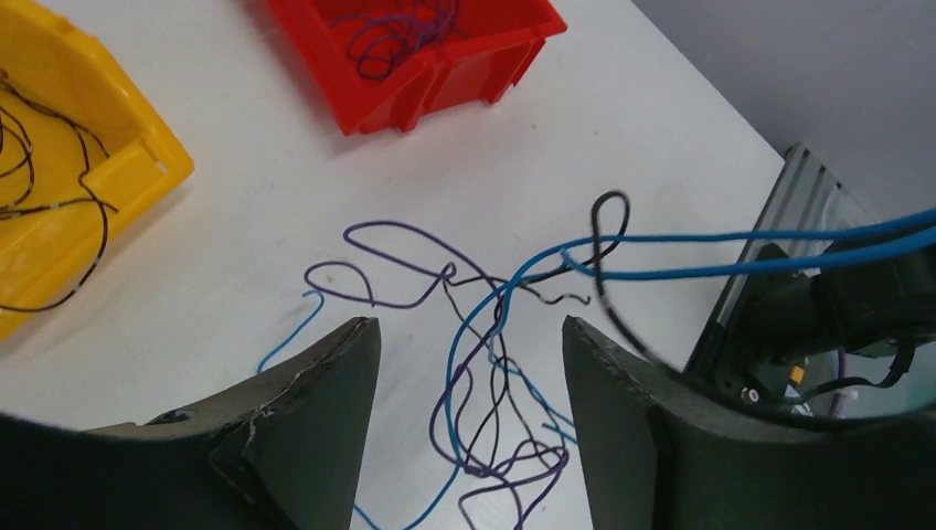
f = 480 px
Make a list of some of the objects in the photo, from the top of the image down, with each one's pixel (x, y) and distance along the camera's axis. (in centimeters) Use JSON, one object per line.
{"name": "red plastic bin", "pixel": [495, 42], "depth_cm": 31.0}
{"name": "purple cable", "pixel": [383, 43], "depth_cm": 36.9}
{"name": "yellow plastic bin", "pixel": [84, 155], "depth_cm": 25.4}
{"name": "black cable", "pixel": [903, 359], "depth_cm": 34.0}
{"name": "black cable", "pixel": [503, 362], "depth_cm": 31.4}

